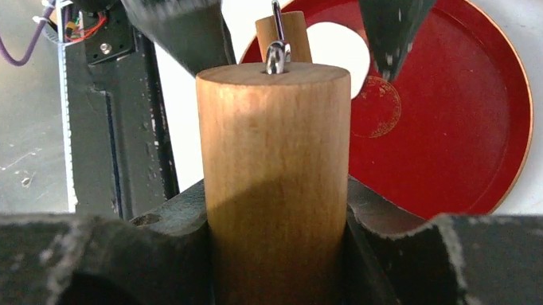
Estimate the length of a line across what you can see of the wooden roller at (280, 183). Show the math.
Physical size ≈ 3.3 cm
Opposite edges: (205, 183), (346, 183)
Apparent size = 346 − 205 = 141 px
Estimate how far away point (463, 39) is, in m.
0.371
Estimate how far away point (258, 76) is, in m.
0.076
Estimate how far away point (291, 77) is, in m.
0.074
